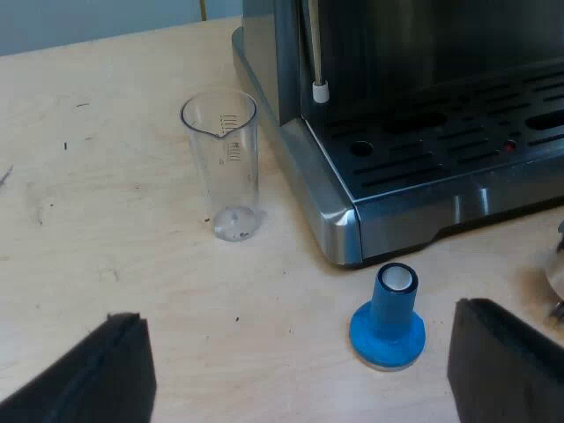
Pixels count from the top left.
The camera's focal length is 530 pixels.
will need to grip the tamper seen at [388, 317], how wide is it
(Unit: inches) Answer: 1.8
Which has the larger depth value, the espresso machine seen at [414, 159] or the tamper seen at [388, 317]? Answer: espresso machine
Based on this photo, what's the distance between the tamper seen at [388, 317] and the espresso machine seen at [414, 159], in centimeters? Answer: 13.8
